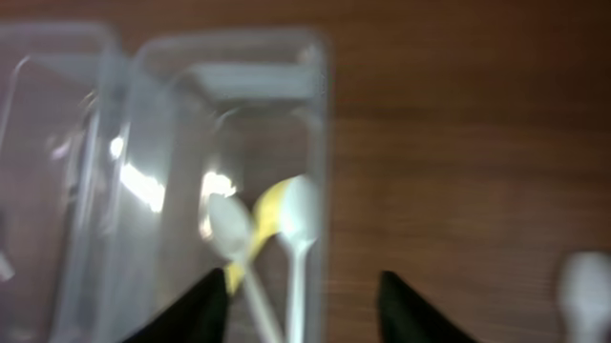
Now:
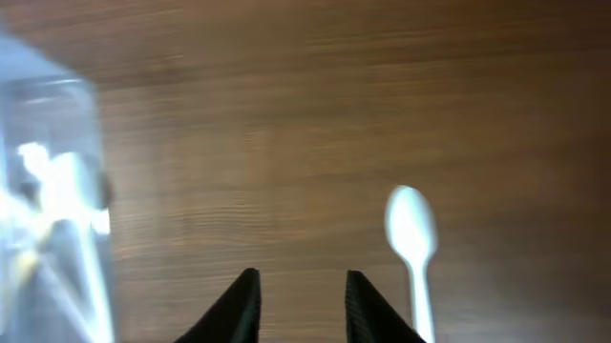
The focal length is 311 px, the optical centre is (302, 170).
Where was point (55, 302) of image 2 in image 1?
[254, 321]
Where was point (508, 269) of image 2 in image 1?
out of view
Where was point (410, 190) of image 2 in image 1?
out of view
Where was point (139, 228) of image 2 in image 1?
[352, 262]
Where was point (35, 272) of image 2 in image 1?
[241, 286]
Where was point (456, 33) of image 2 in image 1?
out of view
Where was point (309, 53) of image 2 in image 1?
[561, 111]
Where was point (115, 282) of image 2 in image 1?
[318, 314]
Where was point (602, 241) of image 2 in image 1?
out of view
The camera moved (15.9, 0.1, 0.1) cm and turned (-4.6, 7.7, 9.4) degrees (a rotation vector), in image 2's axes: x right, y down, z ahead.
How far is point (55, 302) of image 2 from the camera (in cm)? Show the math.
In image 1: (254, 321)
Lens distortion: small
Without the rotation = (254, 321) rotated by (4.6, -7.7, -9.4) degrees = (236, 304)
Shift in x = 236 - 55 = 181 px
Pixels from centre = 236 - 302 = -66 px
Depth = (focal length × move right - pixels from centre × move ahead) / shift = (311 × 15.9 - (-66) × 0.1) / 181 = (4944.9 - (-6.6)) / 181 = 4951.5 / 181 = 27.4 cm
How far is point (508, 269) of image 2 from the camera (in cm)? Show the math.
In image 1: out of view, so can't triangulate
Depth by eye ≈ 25.4 cm
